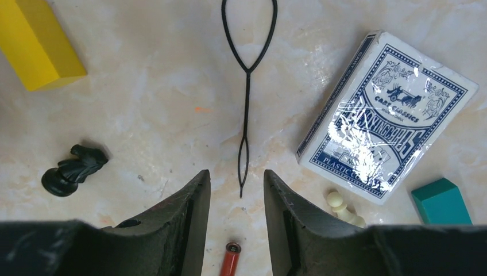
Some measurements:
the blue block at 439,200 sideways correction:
right: 0.138 meters
